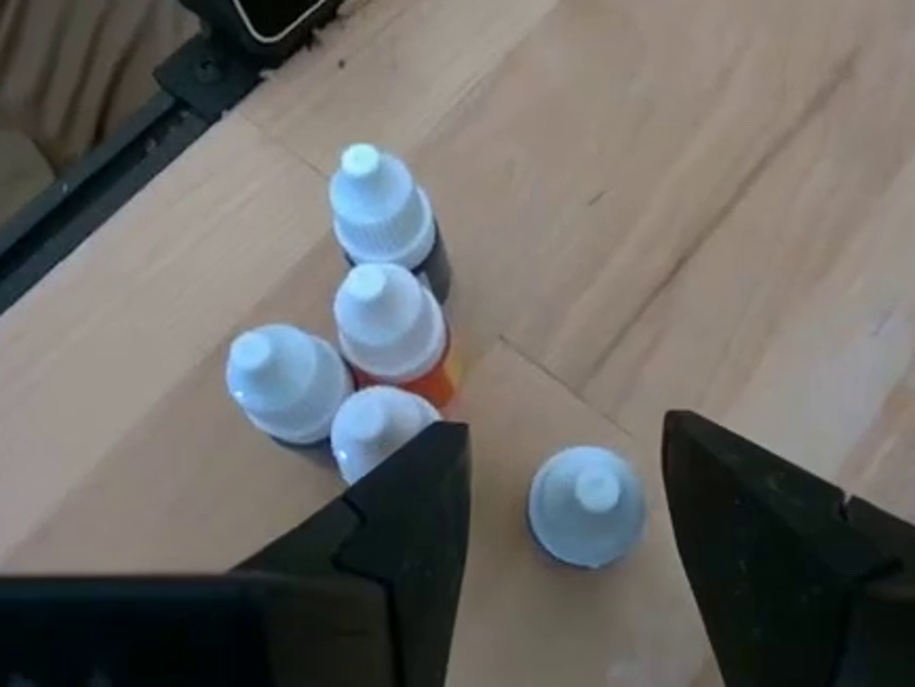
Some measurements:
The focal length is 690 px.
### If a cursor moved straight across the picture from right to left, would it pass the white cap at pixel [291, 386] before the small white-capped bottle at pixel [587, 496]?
No.

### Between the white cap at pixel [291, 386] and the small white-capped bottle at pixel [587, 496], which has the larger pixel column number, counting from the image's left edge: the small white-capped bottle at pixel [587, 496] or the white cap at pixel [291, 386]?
The small white-capped bottle.

